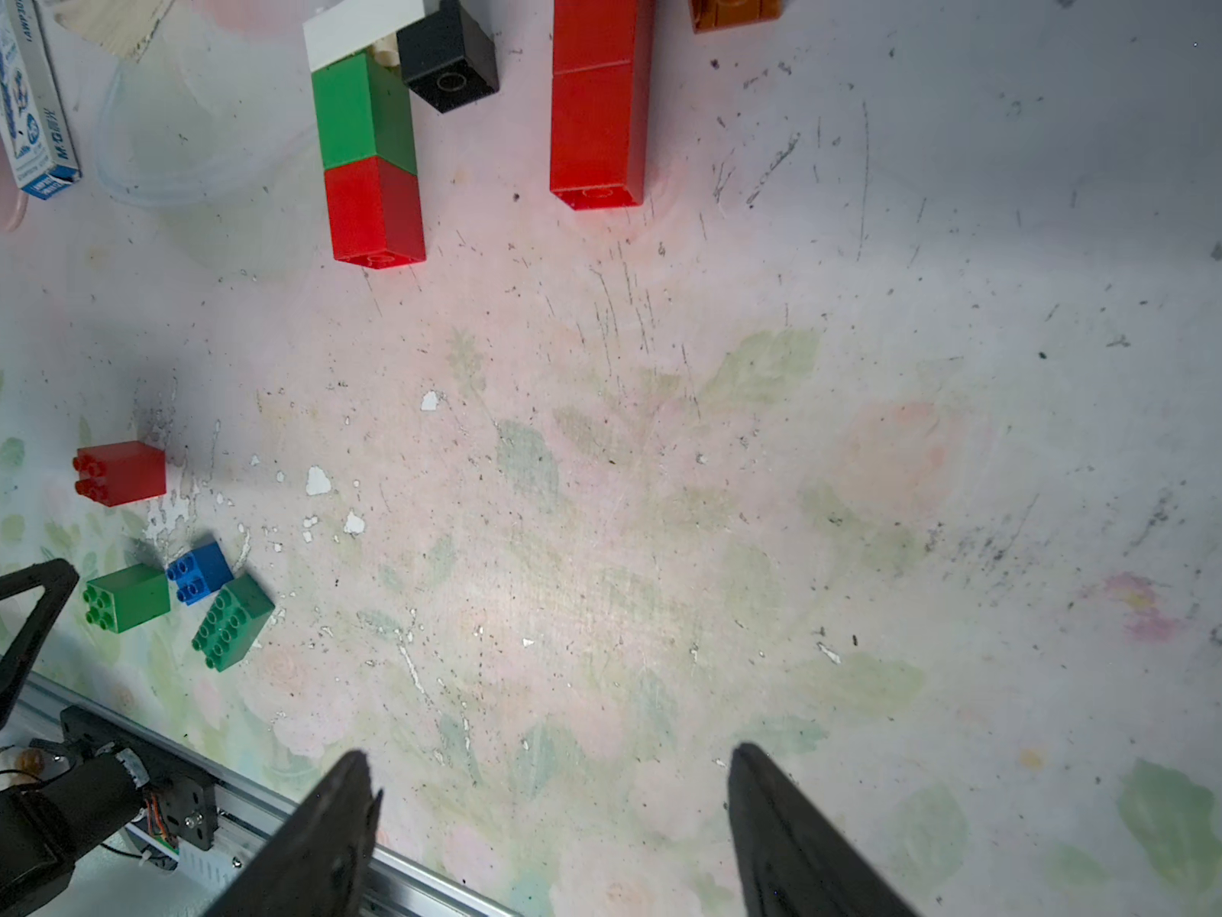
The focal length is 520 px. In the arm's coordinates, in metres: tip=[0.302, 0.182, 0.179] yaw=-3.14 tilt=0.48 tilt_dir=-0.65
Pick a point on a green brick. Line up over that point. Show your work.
Green brick: pixel (365, 122)
Spot straight below the gripper: (674, 523)
Error right in the image ~ -0.143 m
Error up in the image ~ 0.170 m
Image right, in the arm's axes = (cos(yaw), sin(yaw)) = (cos(-3.14), sin(-3.14)) = (-1.000, -0.002)
Image up, in the arm's axes = (-sin(yaw), cos(yaw)) = (0.002, -1.000)
Move = error right * image right + error up * image up = -0.143 * (-1.000, -0.002) + 0.170 * (0.002, -1.000) = (0.143, -0.170) m
Goal = tip + move = (0.302, 0.182) + (0.143, -0.170) = (0.445, 0.012) m
Length of the move = sqrt(0.143**2 + (-0.170)**2) = 0.222 m
Already lined up (within 0.02 m)? 0.222 >= 0.02, so no
